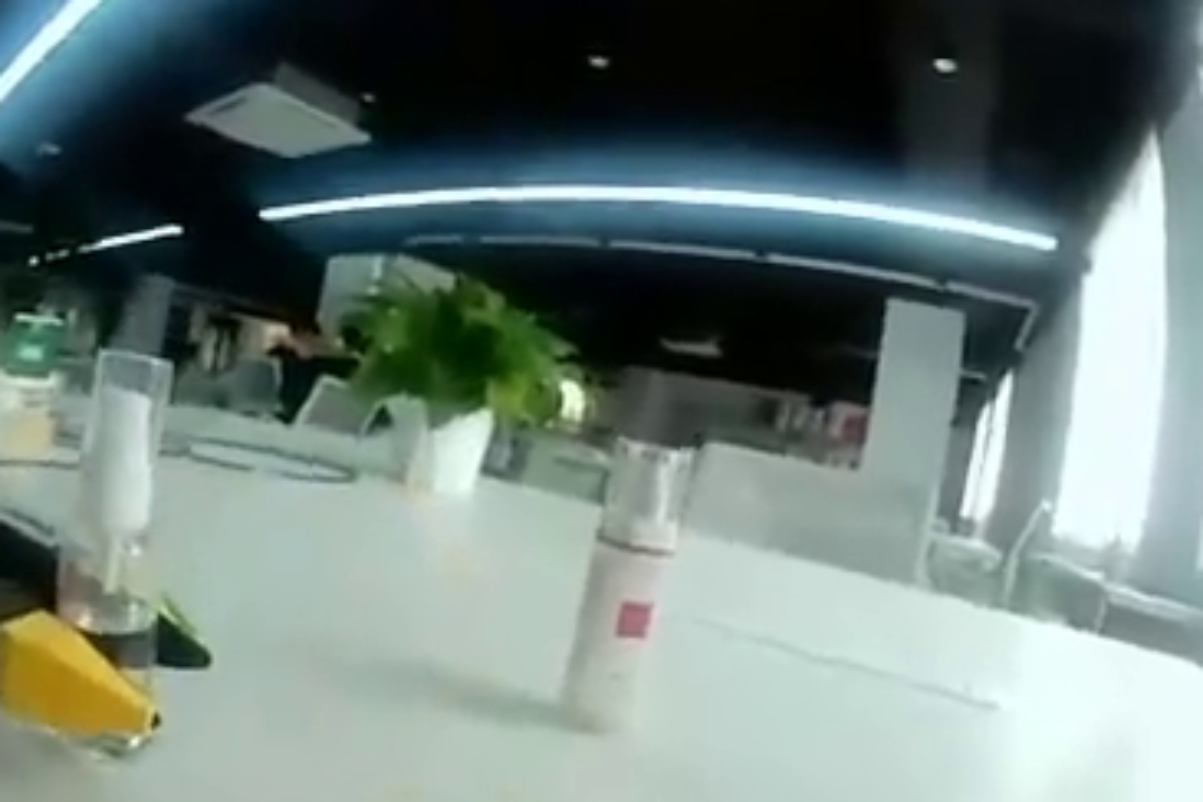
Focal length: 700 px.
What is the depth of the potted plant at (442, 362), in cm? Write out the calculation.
Real span ≈ 24.1 cm
Opposite edges: (382, 291), (492, 421)
Span in the image = sqrt((492 - 382)^2 + (421 - 291)^2) = 170 px
Depth = focal length * real span / span in the image = 700 * 24.1 / 170 = 99.2 cm
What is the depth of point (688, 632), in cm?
48.5
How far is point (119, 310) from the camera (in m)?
4.61
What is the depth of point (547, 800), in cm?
22.2
